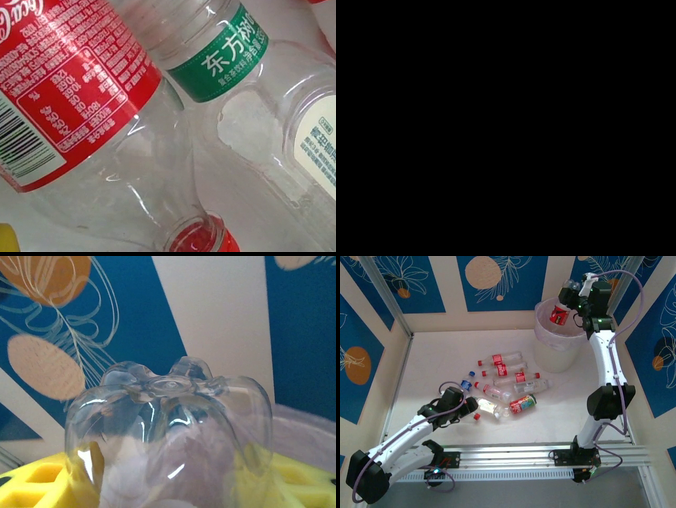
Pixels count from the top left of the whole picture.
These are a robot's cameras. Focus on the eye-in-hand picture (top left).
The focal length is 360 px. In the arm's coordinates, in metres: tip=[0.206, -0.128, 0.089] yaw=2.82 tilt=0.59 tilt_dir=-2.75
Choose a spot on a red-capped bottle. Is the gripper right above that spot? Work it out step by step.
Red-capped bottle: at (71, 91)
Spot straight below the gripper: (142, 211)
Offset right in the image ≈ -0.023 m
Offset up in the image ≈ 0.040 m
Image right, in the arm's axes = (cos(yaw), sin(yaw)) = (cos(2.82), sin(2.82)) = (-0.949, 0.316)
Image up, in the arm's axes = (-sin(yaw), cos(yaw)) = (-0.316, -0.949)
Move = offset right × image right + offset up × image up = -0.023 × (-0.949, 0.316) + 0.040 × (-0.316, -0.949) = (0.009, -0.045) m
Target = tip + move = (0.206, -0.128) + (0.009, -0.045) = (0.215, -0.173) m
Distance to move = √(0.009² + (-0.045)²) = 0.046 m
Lined up (within 0.02 m)? 0.046 ≥ 0.02, so no
